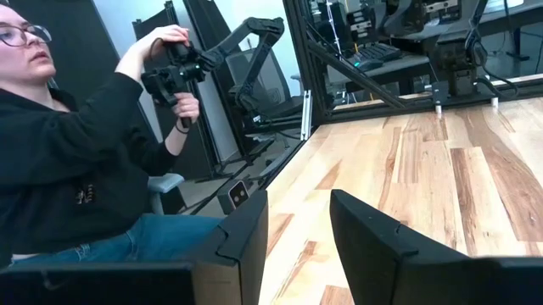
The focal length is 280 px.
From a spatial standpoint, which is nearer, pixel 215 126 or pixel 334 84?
pixel 334 84

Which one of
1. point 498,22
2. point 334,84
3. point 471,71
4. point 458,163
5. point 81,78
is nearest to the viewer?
point 458,163

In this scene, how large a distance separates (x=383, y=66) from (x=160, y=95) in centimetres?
81.6

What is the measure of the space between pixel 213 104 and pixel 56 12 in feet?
5.101

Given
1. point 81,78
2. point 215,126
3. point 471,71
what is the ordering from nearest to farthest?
point 471,71
point 81,78
point 215,126

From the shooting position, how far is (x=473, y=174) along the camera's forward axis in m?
0.399

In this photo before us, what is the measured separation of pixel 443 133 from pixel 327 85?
0.364 metres

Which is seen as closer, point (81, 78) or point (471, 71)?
point (471, 71)

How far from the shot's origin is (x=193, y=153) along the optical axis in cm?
290.6

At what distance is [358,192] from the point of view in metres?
0.437

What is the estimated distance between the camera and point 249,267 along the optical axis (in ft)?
0.218

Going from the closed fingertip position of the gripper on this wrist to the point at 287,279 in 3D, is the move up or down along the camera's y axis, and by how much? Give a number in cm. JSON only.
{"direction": "down", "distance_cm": 12.4}

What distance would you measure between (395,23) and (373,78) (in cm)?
63.8

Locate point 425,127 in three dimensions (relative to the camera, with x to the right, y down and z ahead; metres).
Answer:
(0.317, -0.059, 0.590)

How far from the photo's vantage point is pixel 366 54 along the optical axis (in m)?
1.134

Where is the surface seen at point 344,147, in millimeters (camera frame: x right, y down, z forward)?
(150, -15, 616)

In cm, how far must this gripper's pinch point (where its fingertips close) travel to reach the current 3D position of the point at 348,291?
21.7

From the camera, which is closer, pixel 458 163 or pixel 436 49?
pixel 458 163

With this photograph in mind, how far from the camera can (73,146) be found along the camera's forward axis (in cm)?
51.8

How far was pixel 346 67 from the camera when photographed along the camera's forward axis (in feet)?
2.383

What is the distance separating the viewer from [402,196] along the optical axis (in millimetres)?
397

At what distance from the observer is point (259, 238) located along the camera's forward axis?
3.14 inches

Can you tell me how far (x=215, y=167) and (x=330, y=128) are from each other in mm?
2416

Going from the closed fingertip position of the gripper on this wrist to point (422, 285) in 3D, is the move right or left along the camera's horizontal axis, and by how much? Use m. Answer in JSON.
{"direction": "right", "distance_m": 0.016}

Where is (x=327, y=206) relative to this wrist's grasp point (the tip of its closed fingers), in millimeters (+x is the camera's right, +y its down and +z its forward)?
(67, 61, 317)

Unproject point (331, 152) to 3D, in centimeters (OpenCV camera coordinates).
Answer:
(11.8, -0.4, 60.7)

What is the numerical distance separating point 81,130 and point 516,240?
673 millimetres
